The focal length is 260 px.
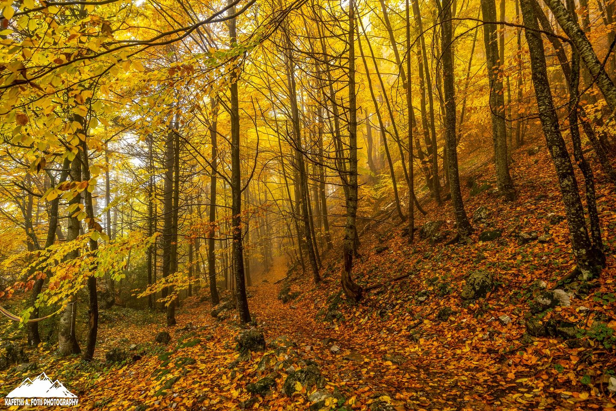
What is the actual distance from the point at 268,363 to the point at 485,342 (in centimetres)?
371

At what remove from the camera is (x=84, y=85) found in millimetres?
2330

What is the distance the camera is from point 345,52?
19.0 ft

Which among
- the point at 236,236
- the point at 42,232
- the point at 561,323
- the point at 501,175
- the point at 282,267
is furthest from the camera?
the point at 282,267

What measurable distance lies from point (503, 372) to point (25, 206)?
2355 cm

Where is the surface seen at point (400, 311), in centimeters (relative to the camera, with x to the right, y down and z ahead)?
(226, 258, 622)

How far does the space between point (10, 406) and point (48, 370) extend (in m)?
2.07

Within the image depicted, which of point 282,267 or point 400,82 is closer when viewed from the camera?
point 400,82

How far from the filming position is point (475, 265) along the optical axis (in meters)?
6.11

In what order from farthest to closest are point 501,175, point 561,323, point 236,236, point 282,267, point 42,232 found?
1. point 282,267
2. point 42,232
3. point 501,175
4. point 236,236
5. point 561,323

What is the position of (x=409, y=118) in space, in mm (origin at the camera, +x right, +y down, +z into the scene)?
(3660, -3121, 9188)

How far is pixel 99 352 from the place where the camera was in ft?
27.4

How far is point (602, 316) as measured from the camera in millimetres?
3498

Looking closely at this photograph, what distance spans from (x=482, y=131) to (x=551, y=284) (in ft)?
54.3

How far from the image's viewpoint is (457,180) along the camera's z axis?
750cm

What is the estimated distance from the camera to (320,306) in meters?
8.87

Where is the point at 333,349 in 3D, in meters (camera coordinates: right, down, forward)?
(0.54, 3.00, 5.34)

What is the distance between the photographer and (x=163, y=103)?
361 centimetres

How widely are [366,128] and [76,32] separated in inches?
1126

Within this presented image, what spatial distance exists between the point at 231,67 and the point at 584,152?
36.2 feet

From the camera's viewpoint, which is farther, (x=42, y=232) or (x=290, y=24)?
(x=42, y=232)

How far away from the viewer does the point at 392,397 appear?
326 cm

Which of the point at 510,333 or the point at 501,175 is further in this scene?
the point at 501,175
